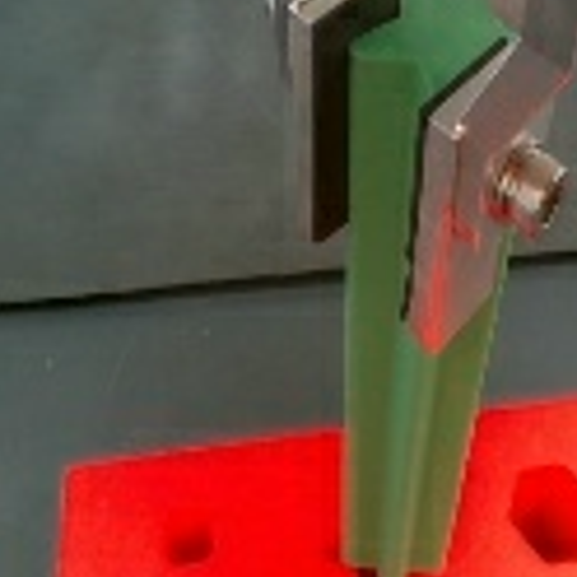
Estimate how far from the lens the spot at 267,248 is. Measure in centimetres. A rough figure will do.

40

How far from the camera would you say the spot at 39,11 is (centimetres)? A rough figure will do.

39

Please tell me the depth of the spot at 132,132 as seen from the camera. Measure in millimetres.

396

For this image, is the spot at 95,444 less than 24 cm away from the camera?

Nope.

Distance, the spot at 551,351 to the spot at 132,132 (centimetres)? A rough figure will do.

24

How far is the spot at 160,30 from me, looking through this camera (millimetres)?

395

